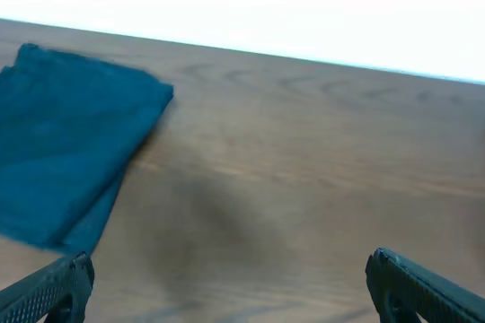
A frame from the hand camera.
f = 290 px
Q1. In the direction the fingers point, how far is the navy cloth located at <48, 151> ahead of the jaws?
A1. 27.5 cm

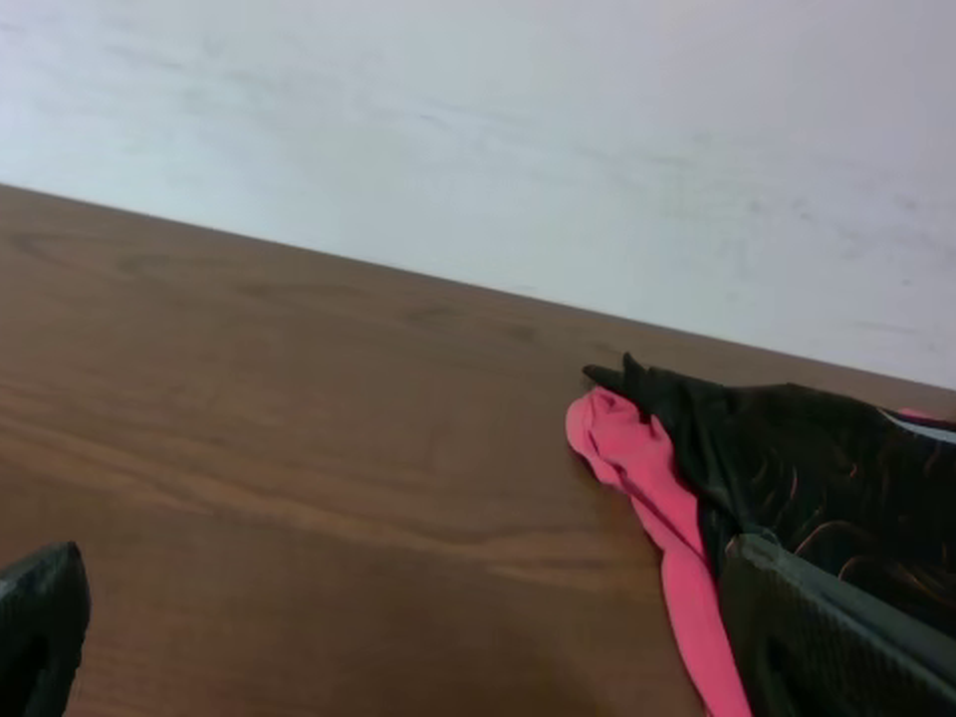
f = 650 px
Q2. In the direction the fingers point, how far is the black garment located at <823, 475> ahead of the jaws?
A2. 25.0 cm

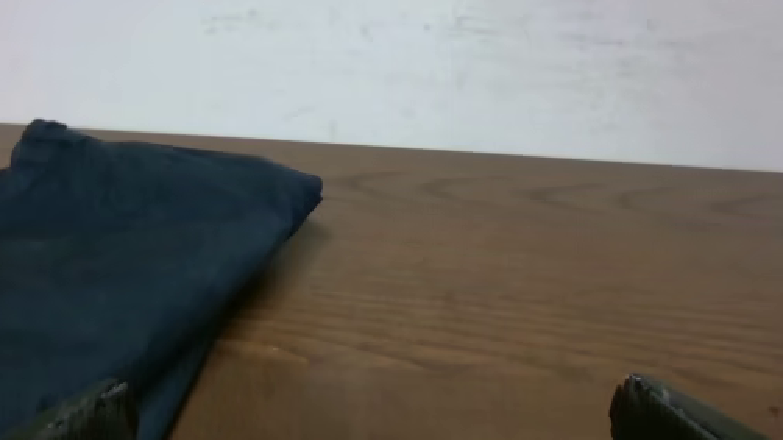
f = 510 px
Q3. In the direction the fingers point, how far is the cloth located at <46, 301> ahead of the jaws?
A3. 12.9 cm

